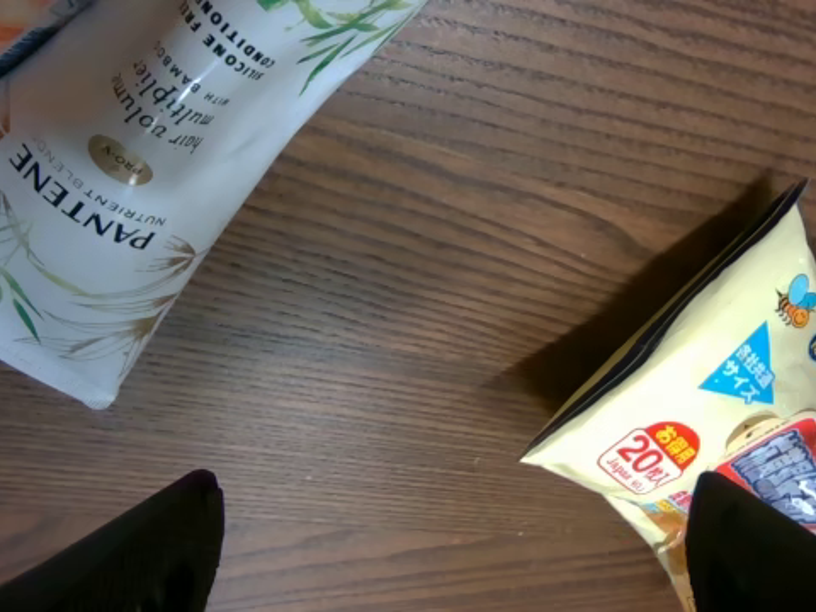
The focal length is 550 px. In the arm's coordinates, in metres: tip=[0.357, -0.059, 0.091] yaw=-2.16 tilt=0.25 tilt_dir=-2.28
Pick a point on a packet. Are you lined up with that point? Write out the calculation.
Packet: pixel (80, 181)
Where the gripper would land: (369, 268)
Offset right in the picture ≈ -0.063 m
Offset up in the picture ≈ 0.043 m
Picture right, in the arm's axes = (cos(yaw), sin(yaw)) = (cos(-2.16), sin(-2.16)) = (-0.556, -0.831)
Picture up, in the arm's axes = (-sin(yaw), cos(yaw)) = (0.831, -0.556)
Move = offset right × picture right + offset up × picture up = -0.063 × (-0.556, -0.831) + 0.043 × (0.831, -0.556) = (0.071, 0.028) m
Goal = tip + move = (0.357, -0.059) + (0.071, 0.028) = (0.428, -0.031) m
Length of the move = √(0.071² + 0.028²) = 0.076 m
Lined up (within 0.02 m)? 0.076 ≥ 0.02, so no
